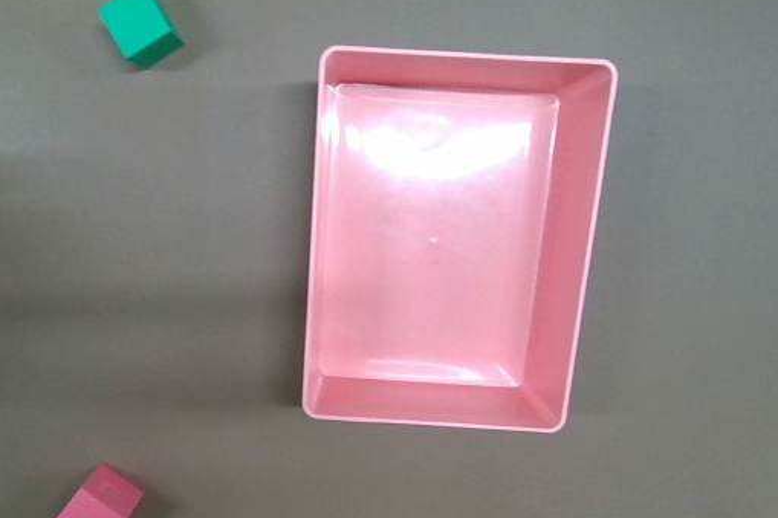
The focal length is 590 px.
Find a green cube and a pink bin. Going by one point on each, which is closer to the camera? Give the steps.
Green cube: at (138, 23), depth ≈ 52.4 cm
Pink bin: at (457, 179), depth ≈ 59.2 cm
Comparison: 52.4 < 59.2
Closer: green cube
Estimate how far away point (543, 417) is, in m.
0.560
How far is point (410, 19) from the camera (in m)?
0.559
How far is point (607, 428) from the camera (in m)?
0.644
